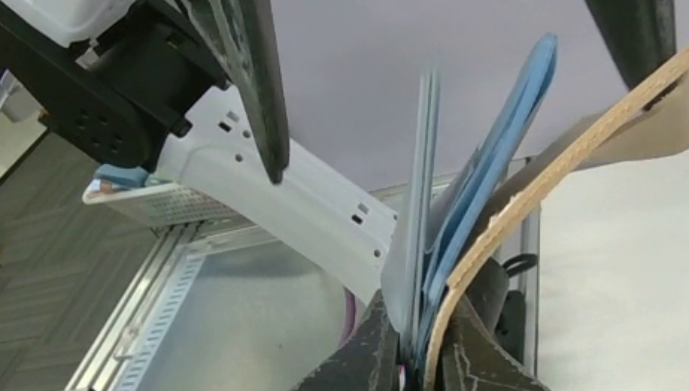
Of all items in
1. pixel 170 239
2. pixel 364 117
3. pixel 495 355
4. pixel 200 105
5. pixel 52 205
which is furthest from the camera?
pixel 52 205

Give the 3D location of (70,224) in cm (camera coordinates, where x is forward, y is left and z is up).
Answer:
(341.9, 135.4, -15.1)

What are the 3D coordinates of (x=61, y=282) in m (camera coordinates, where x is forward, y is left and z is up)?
(2.957, 1.214, -0.384)

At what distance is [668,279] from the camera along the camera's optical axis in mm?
528

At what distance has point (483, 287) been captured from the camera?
45.0 cm

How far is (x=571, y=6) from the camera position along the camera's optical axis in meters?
0.620

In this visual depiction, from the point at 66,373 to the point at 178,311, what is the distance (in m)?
1.788

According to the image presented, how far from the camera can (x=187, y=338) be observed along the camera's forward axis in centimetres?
79.4

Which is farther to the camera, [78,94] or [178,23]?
[178,23]

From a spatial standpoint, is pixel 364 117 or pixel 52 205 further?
pixel 52 205

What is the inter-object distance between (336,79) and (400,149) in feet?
0.382

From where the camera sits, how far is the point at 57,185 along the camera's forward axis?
12.947ft

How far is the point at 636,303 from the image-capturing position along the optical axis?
525 millimetres

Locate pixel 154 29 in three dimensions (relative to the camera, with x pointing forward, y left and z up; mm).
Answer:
(430, 118, 104)

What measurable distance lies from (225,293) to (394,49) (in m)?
0.367

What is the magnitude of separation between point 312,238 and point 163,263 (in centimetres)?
57.5

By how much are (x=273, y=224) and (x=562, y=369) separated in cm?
27.0

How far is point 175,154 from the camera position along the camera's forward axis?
1.380 feet

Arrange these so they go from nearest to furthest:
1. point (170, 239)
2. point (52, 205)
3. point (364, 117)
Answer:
point (364, 117), point (170, 239), point (52, 205)

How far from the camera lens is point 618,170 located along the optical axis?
66.0cm

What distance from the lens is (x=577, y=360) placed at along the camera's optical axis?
51.1 centimetres

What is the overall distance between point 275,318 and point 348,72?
29.2 cm

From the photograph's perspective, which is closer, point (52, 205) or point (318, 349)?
point (318, 349)
